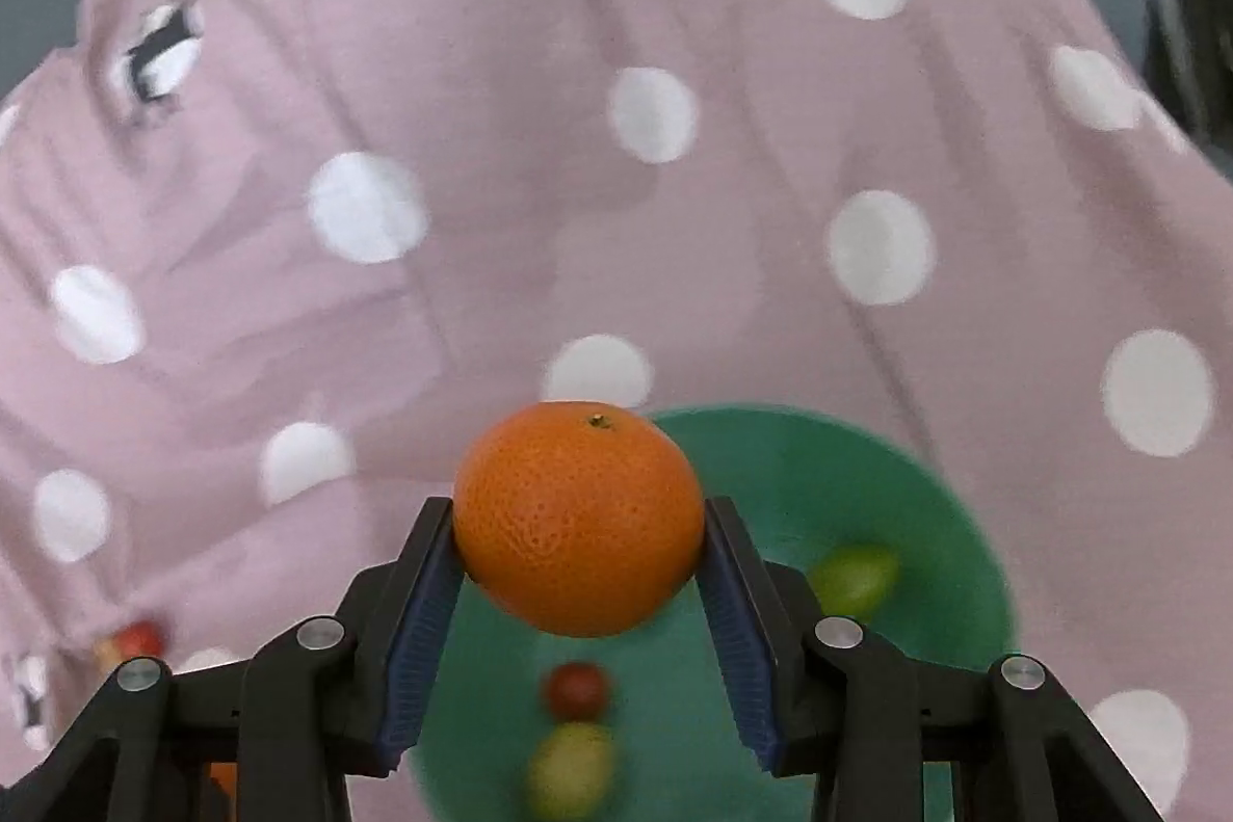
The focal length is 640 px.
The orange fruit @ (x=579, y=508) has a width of forty-two millimetres.
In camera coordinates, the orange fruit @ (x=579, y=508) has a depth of ninety-six millimetres.
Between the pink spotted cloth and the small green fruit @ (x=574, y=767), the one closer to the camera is the small green fruit.
